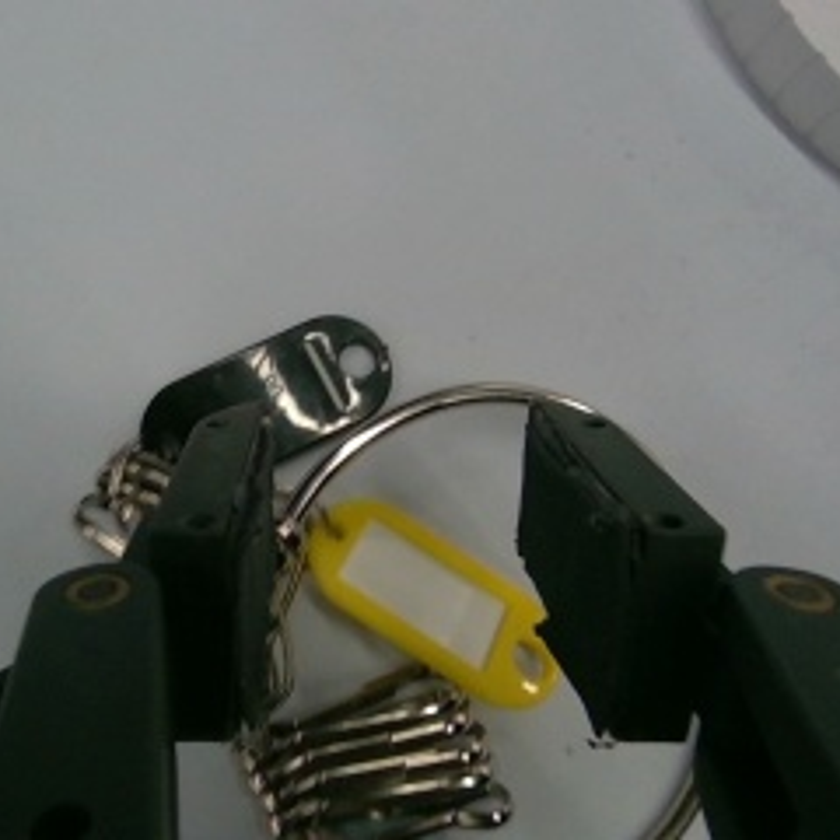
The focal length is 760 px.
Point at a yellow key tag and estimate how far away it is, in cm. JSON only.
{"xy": [435, 596], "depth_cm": 13.1}
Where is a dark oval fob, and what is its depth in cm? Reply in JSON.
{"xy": [285, 390], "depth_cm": 14.0}
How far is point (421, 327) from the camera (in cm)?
14.6
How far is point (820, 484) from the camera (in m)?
0.14
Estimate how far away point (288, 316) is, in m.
0.14
